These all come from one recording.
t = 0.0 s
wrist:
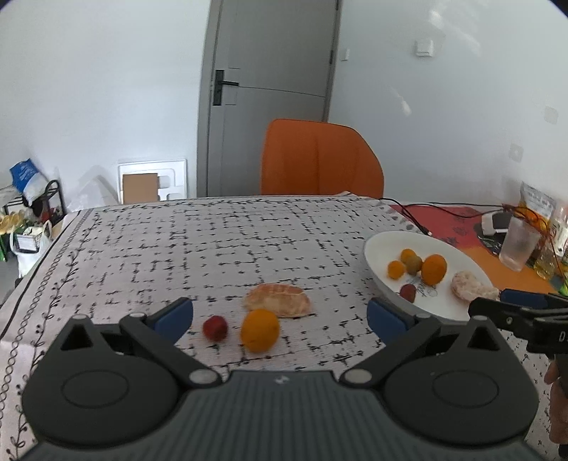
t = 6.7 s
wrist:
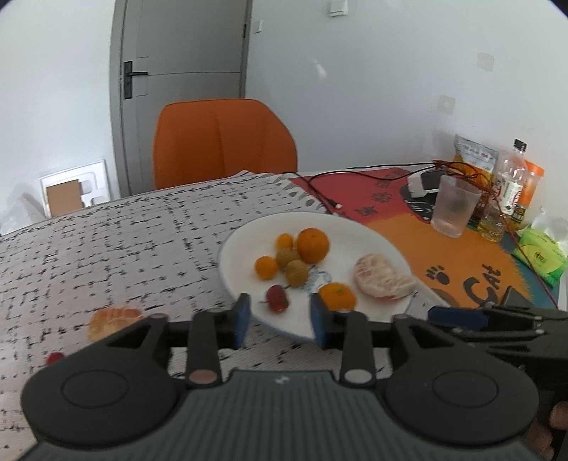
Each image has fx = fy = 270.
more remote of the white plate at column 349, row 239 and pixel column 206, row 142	Pixel column 206, row 142
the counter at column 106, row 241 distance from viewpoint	32.0 cm
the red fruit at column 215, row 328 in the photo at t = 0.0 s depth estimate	22.4 cm
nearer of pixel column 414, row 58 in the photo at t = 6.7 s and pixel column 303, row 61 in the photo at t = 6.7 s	Pixel column 414, row 58 in the photo at t = 6.7 s
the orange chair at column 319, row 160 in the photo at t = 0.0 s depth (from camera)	87.5 cm
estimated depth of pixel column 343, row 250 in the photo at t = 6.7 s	33.3 cm
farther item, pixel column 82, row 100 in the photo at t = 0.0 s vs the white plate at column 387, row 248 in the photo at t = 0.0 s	Pixel column 82, row 100 in the photo at t = 0.0 s
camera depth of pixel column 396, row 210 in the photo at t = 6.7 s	50.3 cm
